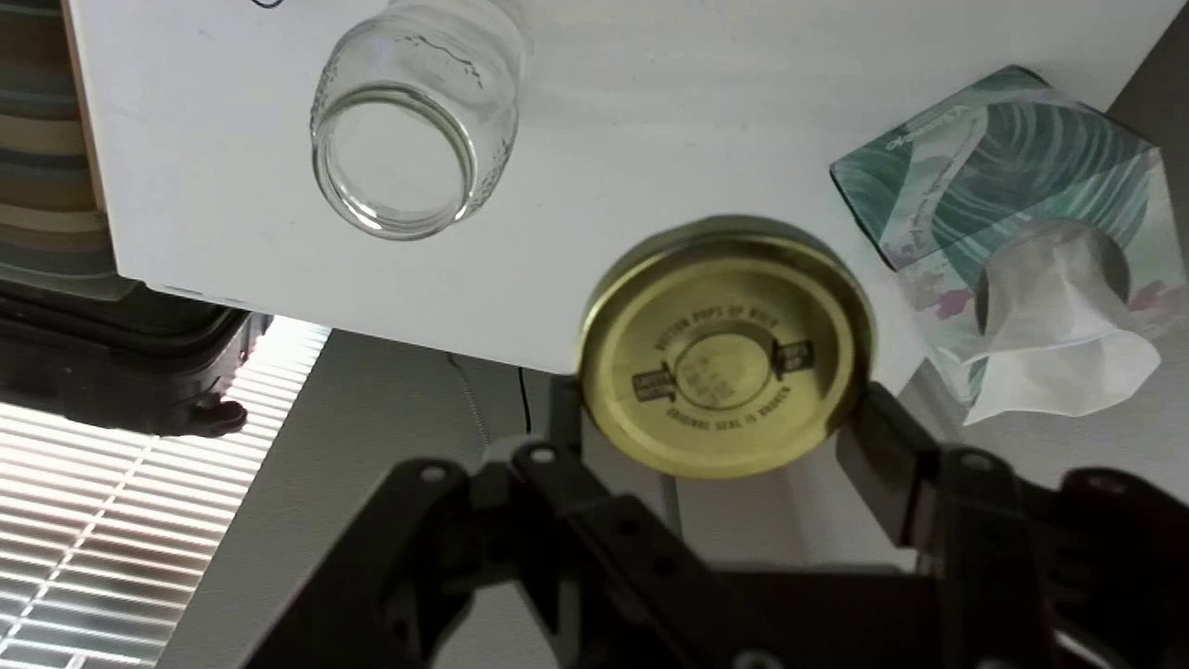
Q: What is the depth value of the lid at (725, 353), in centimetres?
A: 15.0 centimetres
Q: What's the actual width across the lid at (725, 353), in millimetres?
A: 63 millimetres
